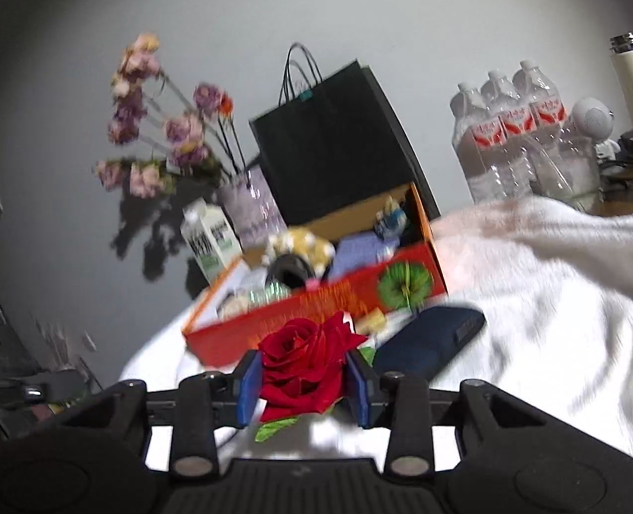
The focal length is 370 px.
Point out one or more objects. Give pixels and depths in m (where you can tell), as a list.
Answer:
- black paper bag [332, 137]: 0.602 m
- red cardboard box [332, 306]
- milk carton [211, 241]: 0.704 m
- navy case [426, 345]: 0.248 m
- white towel [575, 311]: 0.227 m

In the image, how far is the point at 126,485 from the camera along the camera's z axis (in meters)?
0.044

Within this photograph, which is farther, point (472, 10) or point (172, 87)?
point (172, 87)

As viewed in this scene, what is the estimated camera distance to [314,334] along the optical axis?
13.8 centimetres

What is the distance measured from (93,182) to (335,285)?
1.028m

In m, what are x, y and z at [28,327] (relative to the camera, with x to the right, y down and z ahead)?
(-1.829, 0.431, 1.790)

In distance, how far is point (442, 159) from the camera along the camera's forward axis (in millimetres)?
642

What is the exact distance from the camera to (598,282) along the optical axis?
0.234m

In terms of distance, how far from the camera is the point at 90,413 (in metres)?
0.069

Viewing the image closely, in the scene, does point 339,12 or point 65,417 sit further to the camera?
point 339,12

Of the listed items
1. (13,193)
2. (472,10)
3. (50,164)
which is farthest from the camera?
(13,193)

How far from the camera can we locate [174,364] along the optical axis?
51.4 centimetres

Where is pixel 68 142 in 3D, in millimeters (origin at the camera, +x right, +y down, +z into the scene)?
(-839, -399, 1011)

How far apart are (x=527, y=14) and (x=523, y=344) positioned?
59.3 cm

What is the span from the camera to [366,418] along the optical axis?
0.097 metres

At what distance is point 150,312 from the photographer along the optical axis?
1.156 m

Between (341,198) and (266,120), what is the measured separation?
20.0 centimetres

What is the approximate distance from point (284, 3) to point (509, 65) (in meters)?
0.445
